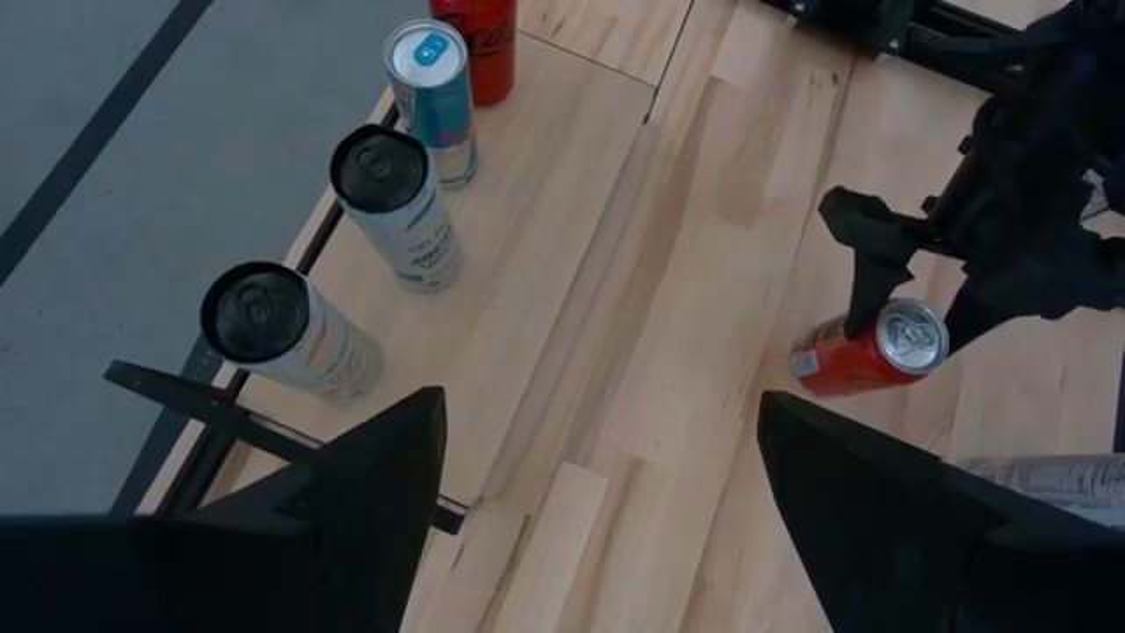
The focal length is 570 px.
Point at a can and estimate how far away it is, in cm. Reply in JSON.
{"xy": [428, 51], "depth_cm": 36.3}
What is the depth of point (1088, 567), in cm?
5.1
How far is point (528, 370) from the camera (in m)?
0.450
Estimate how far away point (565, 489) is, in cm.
47.1
